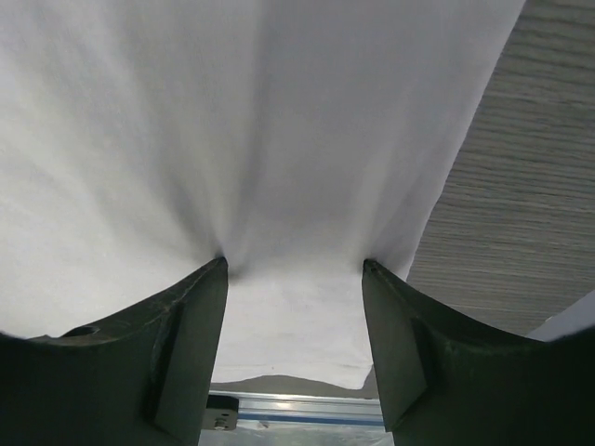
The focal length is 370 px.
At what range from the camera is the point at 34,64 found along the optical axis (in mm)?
88

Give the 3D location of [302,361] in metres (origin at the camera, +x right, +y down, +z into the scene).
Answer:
(0.002, 0.085, 0.221)

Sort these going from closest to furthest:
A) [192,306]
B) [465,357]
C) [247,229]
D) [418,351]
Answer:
[465,357] → [418,351] → [192,306] → [247,229]

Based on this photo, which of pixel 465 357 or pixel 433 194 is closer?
pixel 465 357

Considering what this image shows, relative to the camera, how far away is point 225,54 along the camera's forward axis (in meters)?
0.086

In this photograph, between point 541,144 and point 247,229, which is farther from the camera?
point 247,229

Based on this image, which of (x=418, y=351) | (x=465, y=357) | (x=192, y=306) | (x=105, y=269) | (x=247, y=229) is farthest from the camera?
(x=105, y=269)

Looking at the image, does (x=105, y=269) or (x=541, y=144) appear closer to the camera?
(x=541, y=144)

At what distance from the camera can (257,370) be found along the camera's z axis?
238 mm

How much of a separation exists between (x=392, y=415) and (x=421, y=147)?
76mm

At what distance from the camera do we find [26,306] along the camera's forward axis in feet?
0.583

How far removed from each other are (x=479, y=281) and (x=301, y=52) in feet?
0.424

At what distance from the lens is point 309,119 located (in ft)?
0.327

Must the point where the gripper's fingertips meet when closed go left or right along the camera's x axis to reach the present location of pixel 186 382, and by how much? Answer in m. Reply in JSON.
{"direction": "left", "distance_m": 0.027}

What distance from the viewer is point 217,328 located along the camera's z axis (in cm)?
13.2

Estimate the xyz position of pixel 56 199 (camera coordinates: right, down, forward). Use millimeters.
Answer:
(-82, -8, 122)

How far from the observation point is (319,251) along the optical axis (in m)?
0.143

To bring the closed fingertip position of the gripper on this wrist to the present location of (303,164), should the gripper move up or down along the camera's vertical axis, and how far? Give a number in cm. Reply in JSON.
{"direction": "up", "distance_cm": 3.6}

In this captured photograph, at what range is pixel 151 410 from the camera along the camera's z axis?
0.247 feet

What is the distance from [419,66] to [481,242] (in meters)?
0.082

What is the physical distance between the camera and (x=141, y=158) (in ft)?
0.359

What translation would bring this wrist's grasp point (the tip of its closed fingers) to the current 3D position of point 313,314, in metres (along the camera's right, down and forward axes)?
(0.010, 0.028, 0.032)

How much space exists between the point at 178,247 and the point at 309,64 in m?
0.088

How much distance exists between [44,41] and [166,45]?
0.028 meters

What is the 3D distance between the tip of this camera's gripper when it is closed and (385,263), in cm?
3.8

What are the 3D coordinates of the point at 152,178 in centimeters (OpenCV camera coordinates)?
(-4.6, -1.4, 11.6)

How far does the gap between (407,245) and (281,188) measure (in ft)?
0.185
